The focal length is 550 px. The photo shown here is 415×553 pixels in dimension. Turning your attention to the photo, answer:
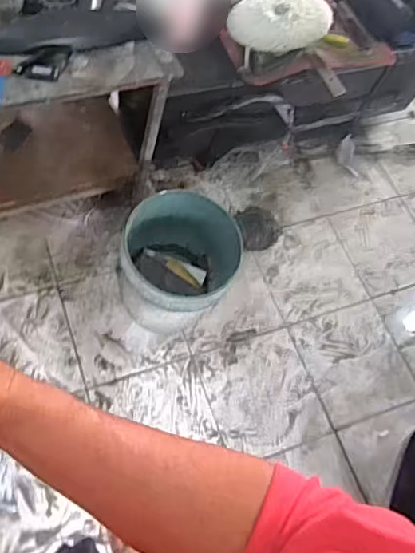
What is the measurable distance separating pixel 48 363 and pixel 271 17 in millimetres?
1100

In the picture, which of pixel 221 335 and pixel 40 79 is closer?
pixel 40 79

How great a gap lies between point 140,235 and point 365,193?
0.999 metres

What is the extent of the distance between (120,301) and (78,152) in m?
0.494

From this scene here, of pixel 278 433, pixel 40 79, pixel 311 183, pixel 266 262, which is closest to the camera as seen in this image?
pixel 40 79

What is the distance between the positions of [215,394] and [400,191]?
1.127m

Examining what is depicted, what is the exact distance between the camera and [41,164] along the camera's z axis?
1.674 meters

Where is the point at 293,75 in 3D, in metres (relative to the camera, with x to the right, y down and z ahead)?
(0.270, -0.630, 1.700)

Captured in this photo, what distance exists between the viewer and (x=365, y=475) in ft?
5.418

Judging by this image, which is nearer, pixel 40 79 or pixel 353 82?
pixel 40 79

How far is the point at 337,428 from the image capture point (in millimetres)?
1663

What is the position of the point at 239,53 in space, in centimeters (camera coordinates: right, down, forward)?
(9.9, -66.8, 160.1)

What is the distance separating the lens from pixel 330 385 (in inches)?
67.30

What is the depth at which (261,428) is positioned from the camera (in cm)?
160.5

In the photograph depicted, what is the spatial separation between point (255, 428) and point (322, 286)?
1.689 feet

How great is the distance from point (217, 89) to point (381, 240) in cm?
82.9

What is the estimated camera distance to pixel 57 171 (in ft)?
5.549

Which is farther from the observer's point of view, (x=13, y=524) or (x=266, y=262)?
(x=266, y=262)

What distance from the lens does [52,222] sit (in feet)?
5.517

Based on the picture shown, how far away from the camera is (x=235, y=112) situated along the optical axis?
1.690 meters

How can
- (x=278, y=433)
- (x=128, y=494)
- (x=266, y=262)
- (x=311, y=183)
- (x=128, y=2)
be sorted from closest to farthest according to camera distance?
(x=128, y=494), (x=128, y=2), (x=278, y=433), (x=266, y=262), (x=311, y=183)

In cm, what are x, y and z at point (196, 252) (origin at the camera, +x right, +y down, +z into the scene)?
(-3.3, -7.3, 164.2)

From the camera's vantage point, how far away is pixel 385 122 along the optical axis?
2.386 m
